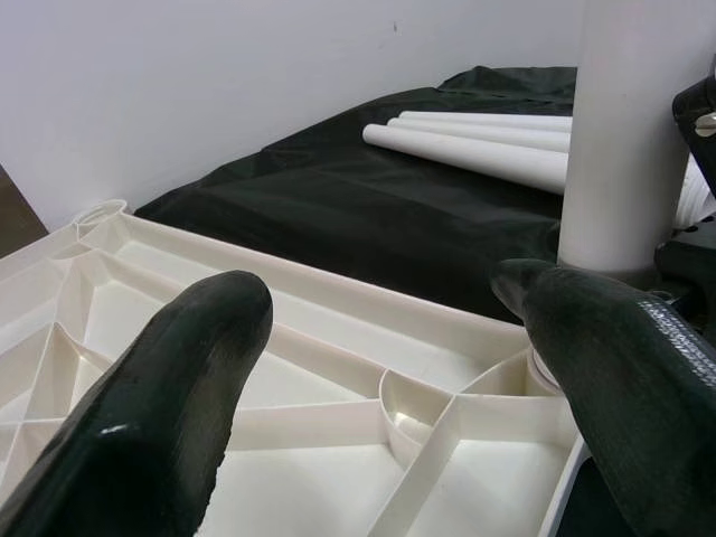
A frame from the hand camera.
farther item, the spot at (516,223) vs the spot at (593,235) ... spot at (516,223)
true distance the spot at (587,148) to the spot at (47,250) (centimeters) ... 45
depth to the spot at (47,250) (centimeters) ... 41
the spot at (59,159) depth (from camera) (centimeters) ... 45
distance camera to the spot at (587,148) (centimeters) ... 16
